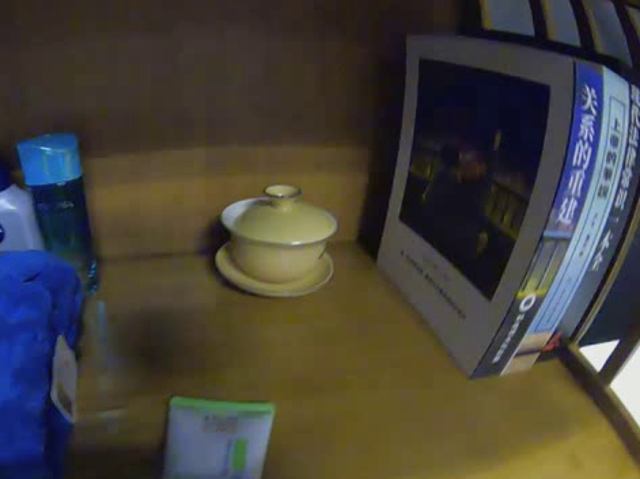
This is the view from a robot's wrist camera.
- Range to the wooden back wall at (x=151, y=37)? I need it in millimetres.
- 278 mm
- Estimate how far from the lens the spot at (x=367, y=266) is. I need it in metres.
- 0.380 m
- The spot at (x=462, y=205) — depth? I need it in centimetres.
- 27.9 cm
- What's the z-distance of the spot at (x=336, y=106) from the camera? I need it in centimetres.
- 35.5 cm
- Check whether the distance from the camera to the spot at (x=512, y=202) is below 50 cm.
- yep
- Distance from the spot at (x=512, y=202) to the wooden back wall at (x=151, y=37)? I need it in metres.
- 0.259 m
